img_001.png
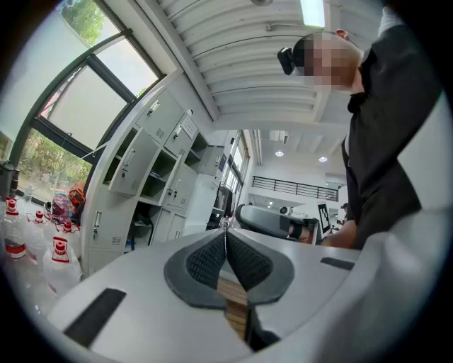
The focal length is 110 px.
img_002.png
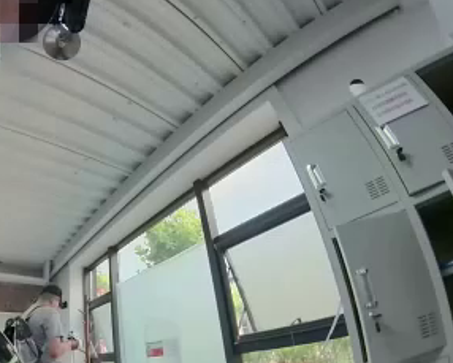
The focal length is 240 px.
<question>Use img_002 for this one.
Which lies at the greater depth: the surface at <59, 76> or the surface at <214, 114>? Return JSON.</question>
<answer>{"value": "surface at <214, 114>"}</answer>
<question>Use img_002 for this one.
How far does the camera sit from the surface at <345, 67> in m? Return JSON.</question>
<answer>{"value_m": 1.63}</answer>
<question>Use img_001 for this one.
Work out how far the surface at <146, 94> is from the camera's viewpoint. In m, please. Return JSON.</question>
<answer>{"value_m": 0.97}</answer>
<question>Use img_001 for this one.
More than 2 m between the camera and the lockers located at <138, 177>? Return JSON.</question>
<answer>{"value": false}</answer>
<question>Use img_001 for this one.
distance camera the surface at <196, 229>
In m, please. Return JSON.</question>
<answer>{"value_m": 1.34}</answer>
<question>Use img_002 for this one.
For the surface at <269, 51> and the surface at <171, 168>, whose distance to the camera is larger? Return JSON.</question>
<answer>{"value": "surface at <171, 168>"}</answer>
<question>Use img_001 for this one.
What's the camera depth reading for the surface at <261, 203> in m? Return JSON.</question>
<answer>{"value_m": 6.61}</answer>
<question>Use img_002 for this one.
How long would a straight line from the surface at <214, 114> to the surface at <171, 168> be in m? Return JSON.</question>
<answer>{"value_m": 0.64}</answer>
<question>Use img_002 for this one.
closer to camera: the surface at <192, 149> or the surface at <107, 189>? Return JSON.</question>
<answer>{"value": "surface at <192, 149>"}</answer>
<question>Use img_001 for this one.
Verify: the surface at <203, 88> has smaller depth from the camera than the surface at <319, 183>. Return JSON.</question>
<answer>{"value": true}</answer>
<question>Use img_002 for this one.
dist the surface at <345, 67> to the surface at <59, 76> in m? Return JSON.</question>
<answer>{"value_m": 1.92}</answer>
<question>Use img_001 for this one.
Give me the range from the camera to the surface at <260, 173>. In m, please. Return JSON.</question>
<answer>{"value_m": 6.80}</answer>
